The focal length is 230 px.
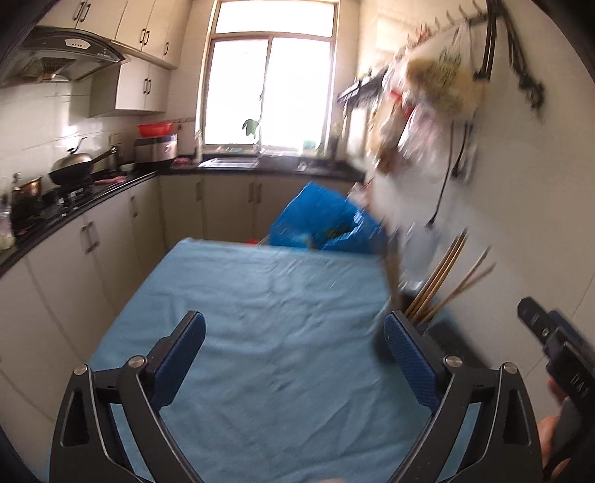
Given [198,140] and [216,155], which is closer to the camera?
[198,140]

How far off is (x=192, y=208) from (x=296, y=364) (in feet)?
4.803

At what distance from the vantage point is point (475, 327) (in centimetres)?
45.0

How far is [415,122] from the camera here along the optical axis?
0.584m

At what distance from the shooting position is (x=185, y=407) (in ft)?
0.722

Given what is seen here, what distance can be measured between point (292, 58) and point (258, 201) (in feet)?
4.615

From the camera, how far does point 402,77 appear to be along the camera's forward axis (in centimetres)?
46.7

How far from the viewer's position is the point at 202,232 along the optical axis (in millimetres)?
1591

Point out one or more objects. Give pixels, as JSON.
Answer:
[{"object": "wok", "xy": [74, 167]}, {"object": "bright window", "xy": [268, 89]}]

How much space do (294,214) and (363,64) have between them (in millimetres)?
1540

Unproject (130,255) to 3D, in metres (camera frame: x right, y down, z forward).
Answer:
(-1.007, 0.040, 1.129)

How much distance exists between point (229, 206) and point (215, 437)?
145.4 cm

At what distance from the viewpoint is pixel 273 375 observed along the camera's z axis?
0.294m

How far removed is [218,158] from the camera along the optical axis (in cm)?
178.9

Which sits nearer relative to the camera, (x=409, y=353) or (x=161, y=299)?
(x=409, y=353)

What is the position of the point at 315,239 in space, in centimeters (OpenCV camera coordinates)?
(7.8, -3.8, 88.9)

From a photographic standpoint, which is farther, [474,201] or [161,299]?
[474,201]

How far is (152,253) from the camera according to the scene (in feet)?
4.670
